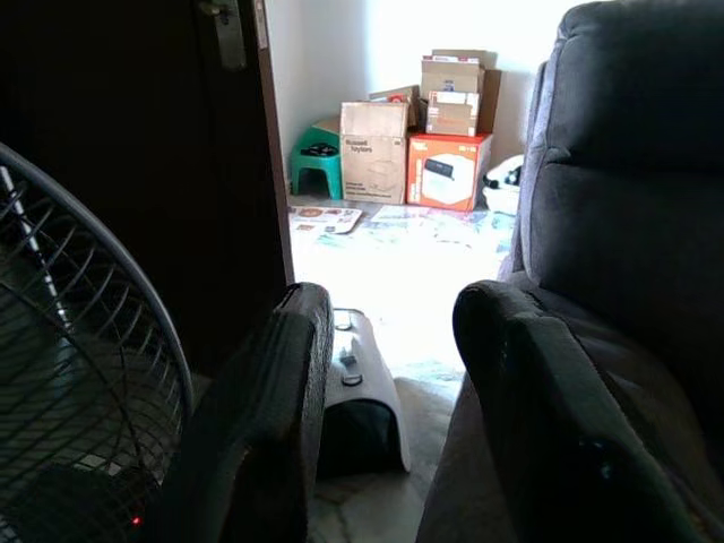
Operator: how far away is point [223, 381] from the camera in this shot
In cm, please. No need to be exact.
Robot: 7
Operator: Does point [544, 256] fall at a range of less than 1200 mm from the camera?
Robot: Yes.
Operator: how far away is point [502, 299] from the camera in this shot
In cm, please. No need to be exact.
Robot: 9
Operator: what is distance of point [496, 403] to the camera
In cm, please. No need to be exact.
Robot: 8
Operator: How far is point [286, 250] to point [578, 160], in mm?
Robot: 600
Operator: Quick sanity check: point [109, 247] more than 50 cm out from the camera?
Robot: No.
